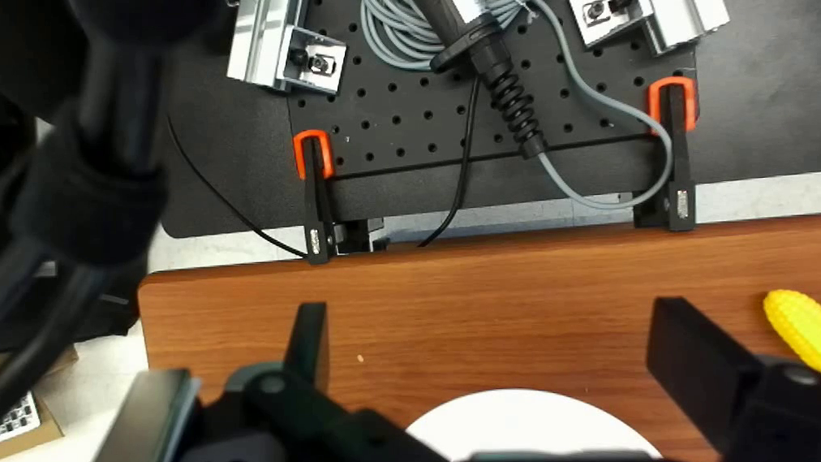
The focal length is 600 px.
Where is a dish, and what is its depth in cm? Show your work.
Location: (531, 424)
Opposite edges: (409, 426), (624, 422)
Apparent span = √((624 - 409)² + (426 - 422)²) = 215 px
Actual span ≈ 13.5 cm
Depth = focal length × actual span / apparent span = 600 × 13.5 / 215 = 37.7 cm
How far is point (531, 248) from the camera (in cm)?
44.4
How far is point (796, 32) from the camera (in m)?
0.418
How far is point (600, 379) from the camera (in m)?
0.441
